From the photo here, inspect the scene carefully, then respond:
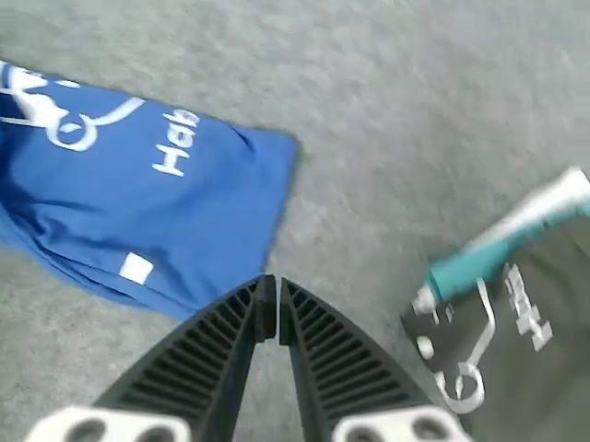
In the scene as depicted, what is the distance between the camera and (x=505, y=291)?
0.27 meters

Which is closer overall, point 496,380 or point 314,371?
point 314,371

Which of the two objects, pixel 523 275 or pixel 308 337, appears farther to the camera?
pixel 523 275

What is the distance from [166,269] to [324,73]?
179 millimetres

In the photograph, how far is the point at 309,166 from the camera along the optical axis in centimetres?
30.3

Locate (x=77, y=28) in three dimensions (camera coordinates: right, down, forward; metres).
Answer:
(-0.157, -0.135, 0.290)

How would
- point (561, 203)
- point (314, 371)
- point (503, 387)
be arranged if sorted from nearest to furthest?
1. point (314, 371)
2. point (503, 387)
3. point (561, 203)

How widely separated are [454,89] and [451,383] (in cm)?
21.4

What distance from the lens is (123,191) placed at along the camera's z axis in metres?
0.28

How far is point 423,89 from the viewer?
31.8 cm

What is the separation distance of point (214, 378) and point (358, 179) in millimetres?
235

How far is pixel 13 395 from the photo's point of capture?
273 mm

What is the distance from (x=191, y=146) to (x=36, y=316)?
153 mm

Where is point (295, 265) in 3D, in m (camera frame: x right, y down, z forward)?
(-0.006, 0.032, 0.300)

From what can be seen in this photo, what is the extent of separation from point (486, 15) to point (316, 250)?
22.9 centimetres

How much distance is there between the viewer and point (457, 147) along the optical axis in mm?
320

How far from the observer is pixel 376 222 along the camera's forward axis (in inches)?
12.15

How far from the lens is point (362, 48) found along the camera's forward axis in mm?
312

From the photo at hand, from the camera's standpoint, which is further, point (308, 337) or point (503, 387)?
point (503, 387)

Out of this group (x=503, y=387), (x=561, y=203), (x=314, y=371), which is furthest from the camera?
(x=561, y=203)

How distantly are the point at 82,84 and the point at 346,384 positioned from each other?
0.29 m

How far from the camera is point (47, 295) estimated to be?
28.0 cm

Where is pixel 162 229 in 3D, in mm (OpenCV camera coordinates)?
(-94, 6, 278)
